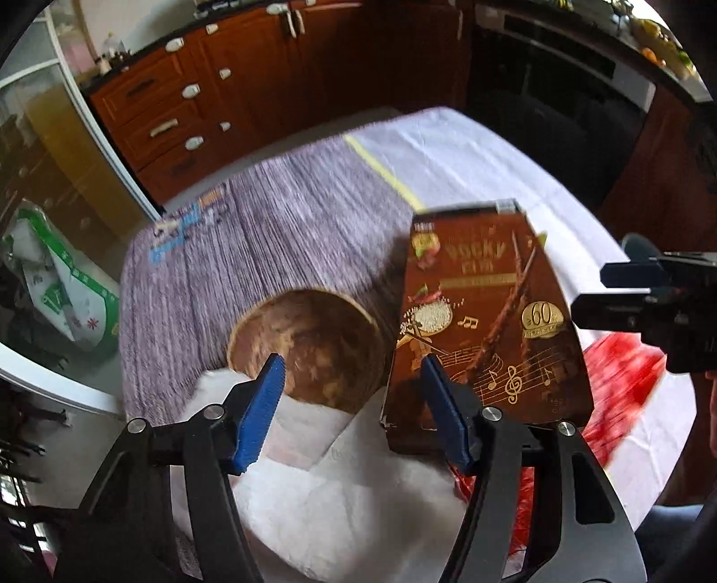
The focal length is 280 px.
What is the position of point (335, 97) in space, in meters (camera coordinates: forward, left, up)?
(1.043, 0.074, 0.894)

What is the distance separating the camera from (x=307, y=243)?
25.4 cm

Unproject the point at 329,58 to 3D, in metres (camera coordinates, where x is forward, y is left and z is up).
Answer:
(0.865, 0.095, 0.991)

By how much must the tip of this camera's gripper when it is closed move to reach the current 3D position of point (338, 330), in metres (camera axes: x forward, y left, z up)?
(0.066, 0.009, 0.007)

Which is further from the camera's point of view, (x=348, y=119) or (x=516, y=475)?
(x=348, y=119)

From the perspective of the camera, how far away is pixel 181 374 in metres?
0.202

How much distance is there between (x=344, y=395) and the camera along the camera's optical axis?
7.18 inches

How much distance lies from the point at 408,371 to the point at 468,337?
3.5cm

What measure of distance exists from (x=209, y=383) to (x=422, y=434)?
0.117 metres

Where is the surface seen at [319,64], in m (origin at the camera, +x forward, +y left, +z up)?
(0.870, 0.136, 0.959)

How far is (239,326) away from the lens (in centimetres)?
18.7

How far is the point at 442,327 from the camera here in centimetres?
13.8

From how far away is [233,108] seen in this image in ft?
2.843

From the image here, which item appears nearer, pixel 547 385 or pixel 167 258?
pixel 547 385

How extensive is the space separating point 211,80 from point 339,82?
1.849 ft

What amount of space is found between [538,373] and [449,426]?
0.059 m

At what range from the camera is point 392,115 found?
114.3 centimetres

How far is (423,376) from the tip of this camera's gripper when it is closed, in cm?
3.8

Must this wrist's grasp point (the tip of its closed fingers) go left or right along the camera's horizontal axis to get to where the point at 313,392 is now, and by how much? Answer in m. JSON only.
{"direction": "left", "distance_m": 0.027}

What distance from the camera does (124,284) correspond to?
0.261m

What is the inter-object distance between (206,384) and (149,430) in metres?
0.082

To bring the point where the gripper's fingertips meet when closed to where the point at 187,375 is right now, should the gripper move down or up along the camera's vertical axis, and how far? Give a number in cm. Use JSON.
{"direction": "down", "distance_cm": 3.8}

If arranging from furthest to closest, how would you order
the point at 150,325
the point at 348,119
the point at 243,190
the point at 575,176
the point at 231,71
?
the point at 348,119, the point at 231,71, the point at 575,176, the point at 243,190, the point at 150,325

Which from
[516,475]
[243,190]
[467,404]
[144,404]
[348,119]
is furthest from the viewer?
[348,119]

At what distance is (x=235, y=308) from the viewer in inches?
9.02

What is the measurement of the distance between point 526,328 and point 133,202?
1.307 metres
